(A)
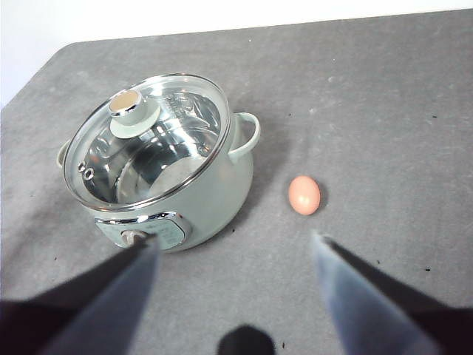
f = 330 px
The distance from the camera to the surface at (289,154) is 534 millimetres.
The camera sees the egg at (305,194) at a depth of 443 millimetres.
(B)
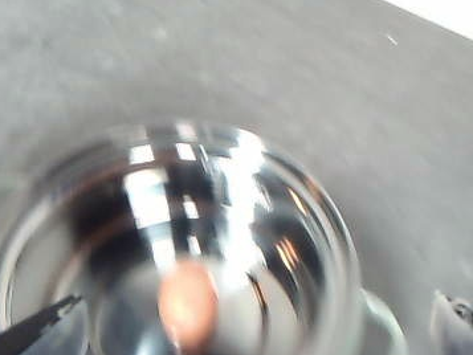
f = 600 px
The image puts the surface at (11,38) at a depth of 653 millimetres.
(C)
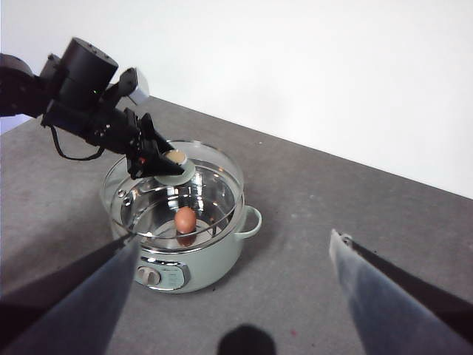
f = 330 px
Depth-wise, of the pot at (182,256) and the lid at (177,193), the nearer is the pot.
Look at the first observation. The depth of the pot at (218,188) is 415 millimetres.
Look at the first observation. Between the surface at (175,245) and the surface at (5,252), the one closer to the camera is the surface at (175,245).
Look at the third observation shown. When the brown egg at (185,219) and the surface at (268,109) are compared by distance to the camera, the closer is the brown egg at (185,219).
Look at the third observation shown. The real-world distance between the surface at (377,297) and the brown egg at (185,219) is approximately 542 millimetres.
